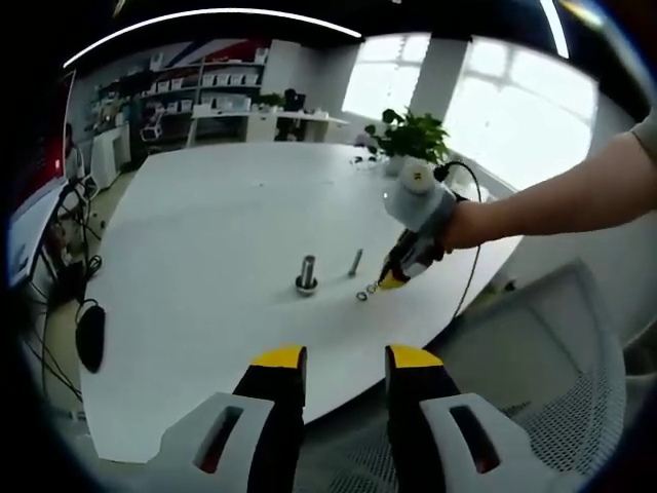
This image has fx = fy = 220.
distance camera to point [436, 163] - 1013 mm
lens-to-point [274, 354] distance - 93 mm
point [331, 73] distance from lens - 3882 mm
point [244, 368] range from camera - 226 mm
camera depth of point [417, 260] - 275 mm
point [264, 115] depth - 2475 mm
